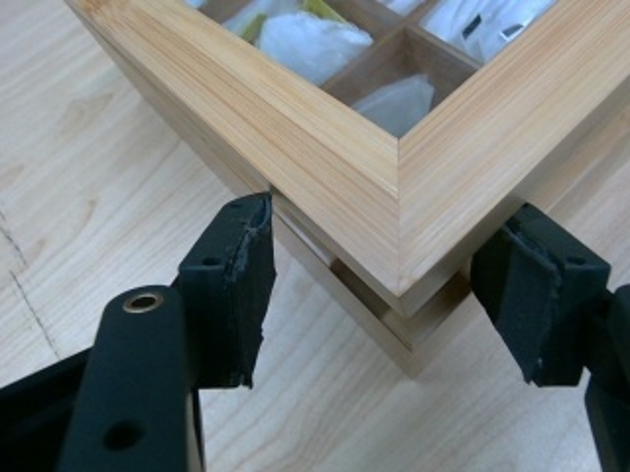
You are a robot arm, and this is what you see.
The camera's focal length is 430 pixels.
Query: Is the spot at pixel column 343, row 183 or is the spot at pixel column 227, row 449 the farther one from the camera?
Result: the spot at pixel column 227, row 449
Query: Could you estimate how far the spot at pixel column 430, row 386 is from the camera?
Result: 16.7cm
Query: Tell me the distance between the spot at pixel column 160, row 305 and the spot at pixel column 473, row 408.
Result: 13.5cm
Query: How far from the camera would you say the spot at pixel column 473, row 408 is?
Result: 16.0cm
